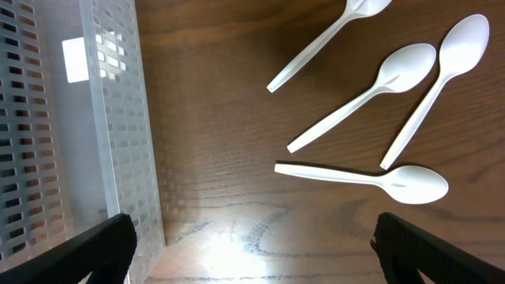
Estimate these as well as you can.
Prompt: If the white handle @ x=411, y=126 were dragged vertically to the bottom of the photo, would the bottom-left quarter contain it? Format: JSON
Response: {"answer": "no"}

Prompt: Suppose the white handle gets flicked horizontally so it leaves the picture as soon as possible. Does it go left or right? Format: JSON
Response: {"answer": "right"}

